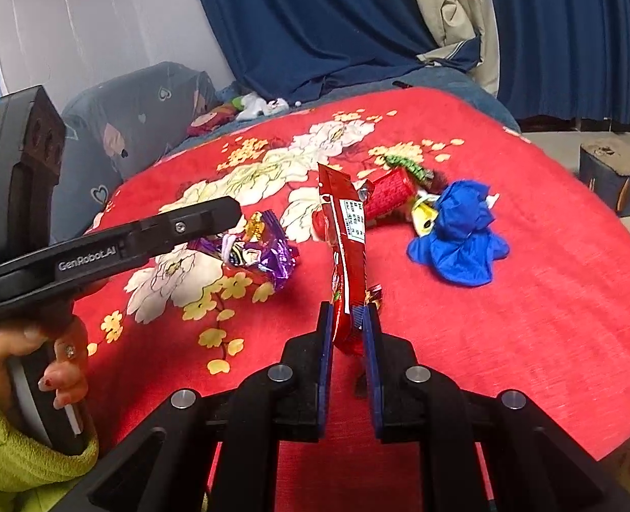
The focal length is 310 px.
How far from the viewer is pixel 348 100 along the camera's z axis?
0.643 metres

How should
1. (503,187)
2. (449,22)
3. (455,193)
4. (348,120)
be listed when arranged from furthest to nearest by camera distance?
1. (449,22)
2. (348,120)
3. (503,187)
4. (455,193)

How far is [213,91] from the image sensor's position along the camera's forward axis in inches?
68.48

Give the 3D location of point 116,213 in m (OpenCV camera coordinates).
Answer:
(-0.425, -0.081, 0.563)

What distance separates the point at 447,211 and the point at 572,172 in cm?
154.5

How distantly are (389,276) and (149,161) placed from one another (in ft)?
4.864

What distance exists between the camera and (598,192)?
83.8 centimetres

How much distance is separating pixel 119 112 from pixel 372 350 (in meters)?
1.632

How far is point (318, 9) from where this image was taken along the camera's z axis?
1.302 meters

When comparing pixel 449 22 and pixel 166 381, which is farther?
pixel 449 22

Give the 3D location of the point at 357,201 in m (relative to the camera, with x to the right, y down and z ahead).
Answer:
(0.021, -0.027, 0.154)

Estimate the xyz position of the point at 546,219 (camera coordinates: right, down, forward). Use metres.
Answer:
(0.208, -0.030, 0.225)

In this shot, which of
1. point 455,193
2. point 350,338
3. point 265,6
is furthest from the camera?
point 265,6

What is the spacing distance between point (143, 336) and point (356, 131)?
1.401 feet

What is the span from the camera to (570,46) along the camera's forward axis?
1.028 meters

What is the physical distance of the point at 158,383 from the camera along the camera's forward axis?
0.212 meters

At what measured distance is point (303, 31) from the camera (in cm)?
134.2

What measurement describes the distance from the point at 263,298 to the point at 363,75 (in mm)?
1470

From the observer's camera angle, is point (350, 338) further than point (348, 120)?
No

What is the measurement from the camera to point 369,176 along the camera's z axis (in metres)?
0.361

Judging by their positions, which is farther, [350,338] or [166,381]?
[166,381]

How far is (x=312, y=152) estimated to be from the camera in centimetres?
45.5

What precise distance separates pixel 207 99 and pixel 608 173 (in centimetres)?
211.2
